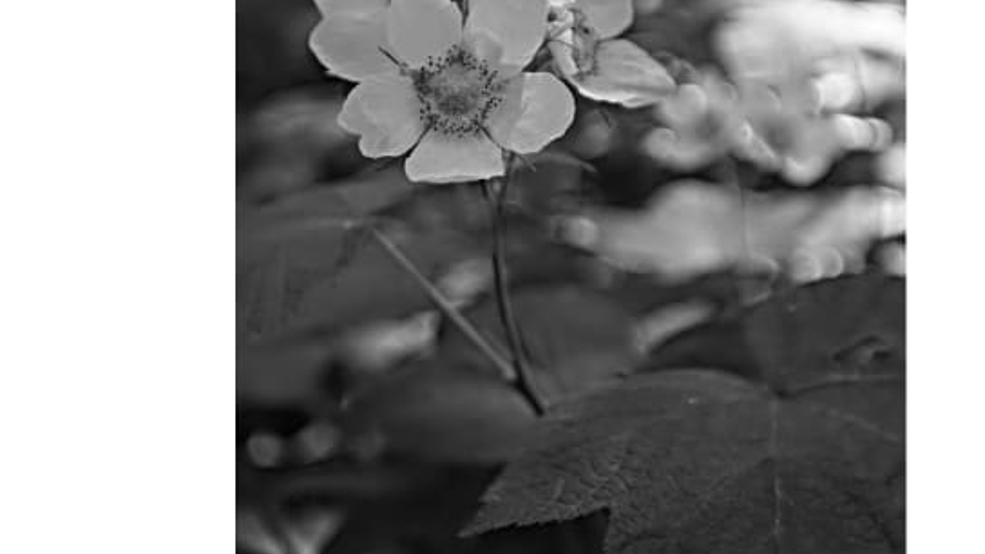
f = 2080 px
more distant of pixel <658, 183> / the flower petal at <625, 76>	pixel <658, 183>
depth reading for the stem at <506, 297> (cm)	42
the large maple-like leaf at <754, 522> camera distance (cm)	38
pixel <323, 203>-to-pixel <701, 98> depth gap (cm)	11
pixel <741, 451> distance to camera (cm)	39
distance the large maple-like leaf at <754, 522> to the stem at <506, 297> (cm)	8
